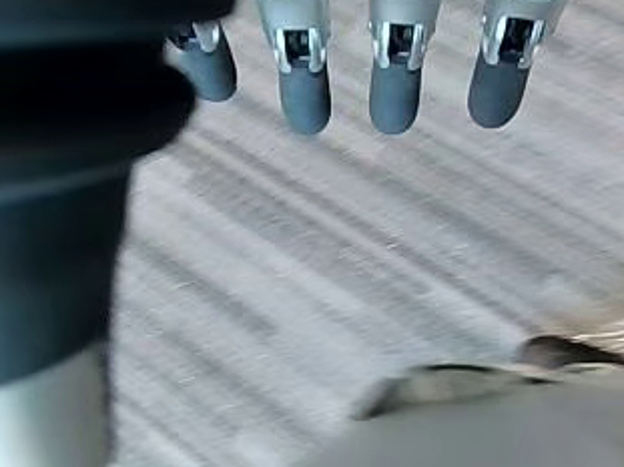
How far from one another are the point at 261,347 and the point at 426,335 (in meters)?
0.205

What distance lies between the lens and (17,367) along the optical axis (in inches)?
2.81

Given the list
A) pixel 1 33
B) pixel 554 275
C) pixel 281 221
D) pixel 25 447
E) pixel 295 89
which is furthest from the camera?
pixel 281 221

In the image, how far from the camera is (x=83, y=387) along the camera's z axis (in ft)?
0.258

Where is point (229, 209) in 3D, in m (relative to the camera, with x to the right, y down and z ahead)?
(-0.103, -0.030, 0.783)

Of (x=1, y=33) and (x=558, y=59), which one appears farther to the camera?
(x=558, y=59)

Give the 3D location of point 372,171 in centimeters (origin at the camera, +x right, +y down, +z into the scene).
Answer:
(7.2, -7.3, 71.6)

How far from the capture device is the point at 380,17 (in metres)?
0.154

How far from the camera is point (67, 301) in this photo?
72 millimetres

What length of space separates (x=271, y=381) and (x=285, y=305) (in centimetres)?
9.4

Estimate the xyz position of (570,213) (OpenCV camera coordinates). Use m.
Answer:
(0.273, -0.021, 0.624)

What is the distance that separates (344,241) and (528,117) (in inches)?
9.82

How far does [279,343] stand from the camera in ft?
2.398

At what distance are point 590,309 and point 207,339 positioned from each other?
45.4 cm

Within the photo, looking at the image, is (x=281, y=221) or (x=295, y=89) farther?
(x=281, y=221)

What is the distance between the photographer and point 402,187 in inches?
27.52

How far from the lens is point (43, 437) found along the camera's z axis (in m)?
0.077

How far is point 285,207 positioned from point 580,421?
0.578m

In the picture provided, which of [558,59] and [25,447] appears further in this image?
[558,59]

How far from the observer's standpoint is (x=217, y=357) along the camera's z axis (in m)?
0.760

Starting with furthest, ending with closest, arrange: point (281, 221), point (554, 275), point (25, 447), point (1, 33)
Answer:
point (281, 221) → point (554, 275) → point (25, 447) → point (1, 33)

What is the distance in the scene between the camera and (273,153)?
0.771 m

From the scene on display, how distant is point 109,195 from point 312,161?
2.243ft
